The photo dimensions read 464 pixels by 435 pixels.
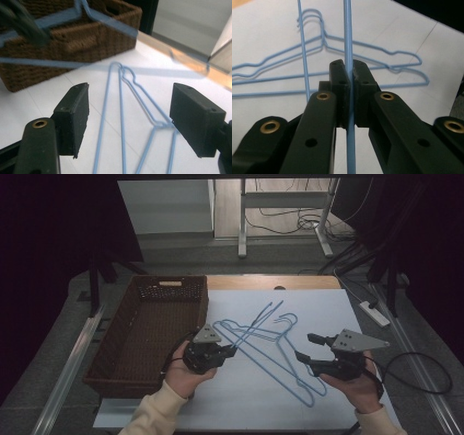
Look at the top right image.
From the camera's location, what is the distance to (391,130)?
6.4 cm

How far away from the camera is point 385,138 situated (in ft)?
0.24

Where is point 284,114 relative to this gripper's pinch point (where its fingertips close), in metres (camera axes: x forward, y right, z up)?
(0.129, -0.095, -0.048)

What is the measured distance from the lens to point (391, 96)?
8.3 cm

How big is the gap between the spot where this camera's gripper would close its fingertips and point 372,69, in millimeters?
221

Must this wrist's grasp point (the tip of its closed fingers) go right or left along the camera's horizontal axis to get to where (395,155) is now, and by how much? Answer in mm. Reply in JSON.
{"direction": "right", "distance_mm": 22}

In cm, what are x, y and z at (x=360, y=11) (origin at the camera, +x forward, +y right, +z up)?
(41.9, 3.3, 20.1)

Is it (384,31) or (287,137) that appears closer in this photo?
(287,137)

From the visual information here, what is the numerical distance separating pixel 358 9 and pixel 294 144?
434 millimetres

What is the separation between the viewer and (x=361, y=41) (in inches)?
14.08

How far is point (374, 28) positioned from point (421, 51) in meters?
0.12

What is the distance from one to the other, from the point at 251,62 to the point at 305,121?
0.27 metres

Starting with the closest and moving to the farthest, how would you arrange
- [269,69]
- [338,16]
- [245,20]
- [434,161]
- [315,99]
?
[434,161]
[315,99]
[269,69]
[245,20]
[338,16]

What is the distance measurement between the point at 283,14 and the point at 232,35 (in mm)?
122

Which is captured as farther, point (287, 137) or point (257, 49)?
point (257, 49)

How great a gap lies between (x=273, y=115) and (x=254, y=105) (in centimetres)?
3.5

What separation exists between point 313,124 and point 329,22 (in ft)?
1.18

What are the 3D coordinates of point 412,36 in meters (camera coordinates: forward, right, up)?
(0.398, 0.157, 0.124)

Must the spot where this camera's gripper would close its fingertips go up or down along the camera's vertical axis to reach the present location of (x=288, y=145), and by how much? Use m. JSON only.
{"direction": "down", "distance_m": 0.029}

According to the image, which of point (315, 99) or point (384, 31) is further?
point (384, 31)

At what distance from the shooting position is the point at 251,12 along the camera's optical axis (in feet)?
1.13

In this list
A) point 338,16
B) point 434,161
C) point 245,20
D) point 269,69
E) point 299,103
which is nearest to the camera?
point 434,161

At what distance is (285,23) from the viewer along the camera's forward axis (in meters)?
0.34

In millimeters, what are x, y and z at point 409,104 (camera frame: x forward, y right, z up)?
(290, 109, -32)

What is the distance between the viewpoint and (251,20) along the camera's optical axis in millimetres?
332

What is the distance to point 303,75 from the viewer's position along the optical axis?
0.28 metres

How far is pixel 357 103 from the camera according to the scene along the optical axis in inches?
3.54
